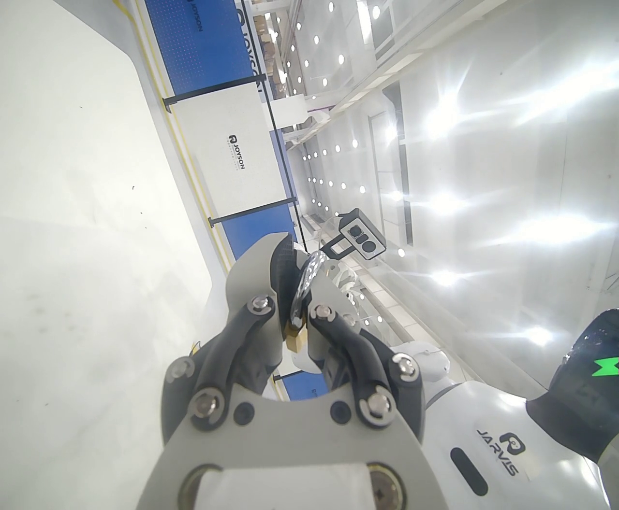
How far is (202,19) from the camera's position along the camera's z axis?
2.24 meters

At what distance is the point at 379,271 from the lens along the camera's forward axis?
7998 mm

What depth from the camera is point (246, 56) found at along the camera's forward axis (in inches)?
96.09

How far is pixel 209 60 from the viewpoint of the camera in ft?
7.89

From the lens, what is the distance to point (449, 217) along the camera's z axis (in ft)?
17.87

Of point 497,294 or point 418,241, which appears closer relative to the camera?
point 497,294

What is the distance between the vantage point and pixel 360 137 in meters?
7.29

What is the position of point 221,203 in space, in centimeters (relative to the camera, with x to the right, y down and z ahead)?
(-103.6, -67.0, 300.4)

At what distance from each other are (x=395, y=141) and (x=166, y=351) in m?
7.22

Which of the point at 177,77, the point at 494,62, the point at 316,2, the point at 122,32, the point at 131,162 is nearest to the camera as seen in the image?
the point at 131,162

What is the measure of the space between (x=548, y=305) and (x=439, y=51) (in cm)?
546.4

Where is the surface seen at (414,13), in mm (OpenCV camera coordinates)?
(2252, -4768, 4155)

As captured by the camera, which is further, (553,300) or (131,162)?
(553,300)

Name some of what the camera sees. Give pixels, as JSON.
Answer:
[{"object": "silvery shackle", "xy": [306, 283]}]

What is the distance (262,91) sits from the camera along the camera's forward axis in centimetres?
259.9

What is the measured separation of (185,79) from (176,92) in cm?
17.9

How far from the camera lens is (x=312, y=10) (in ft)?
19.32

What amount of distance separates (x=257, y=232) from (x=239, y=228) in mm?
246
